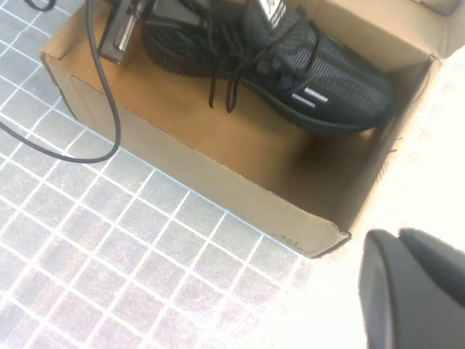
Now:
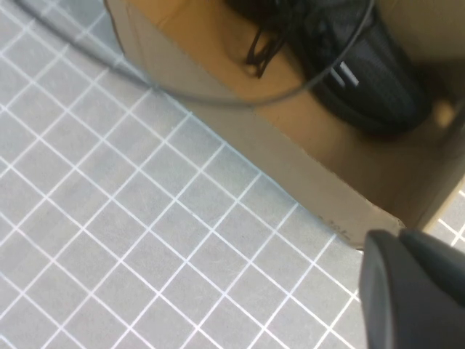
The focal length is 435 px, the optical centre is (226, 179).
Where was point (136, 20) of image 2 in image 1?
[96, 96]
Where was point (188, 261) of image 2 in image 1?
[171, 303]
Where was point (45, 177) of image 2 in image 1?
[28, 245]
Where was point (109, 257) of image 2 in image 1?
[96, 311]
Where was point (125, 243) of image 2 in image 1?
[109, 295]
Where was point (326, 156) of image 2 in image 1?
[282, 189]
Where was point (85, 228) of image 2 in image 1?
[70, 287]
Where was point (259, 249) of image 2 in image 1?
[234, 282]
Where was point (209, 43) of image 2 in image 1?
[165, 104]
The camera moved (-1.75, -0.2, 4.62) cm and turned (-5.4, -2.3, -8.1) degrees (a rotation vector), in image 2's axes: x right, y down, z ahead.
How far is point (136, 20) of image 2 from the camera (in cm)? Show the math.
Same point in image 1: (96, 96)
Lens distortion: small
Without the rotation = (96, 96) rotated by (5.4, 2.3, 8.1) degrees = (128, 37)
Shift in y = 37 - 20 = 17 px
Pixels from centre = 37 - 179 = -142 px
Depth = (focal length · move down - pixels from centre · move ahead) / shift = (435 · (-0.2) - (-142) · 4.62) / 17 = (-87 - (-656.04)) / 17 = 569.04 / 17 = 33.5 cm
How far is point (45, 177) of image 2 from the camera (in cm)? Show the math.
Same point in image 1: (28, 245)
Lens distortion: small
Without the rotation = (28, 245) rotated by (5.4, 2.3, 8.1) degrees = (46, 176)
Shift in x = 46 - 45 = 1 px, too small to triangulate
Depth ≈ 43.0 cm
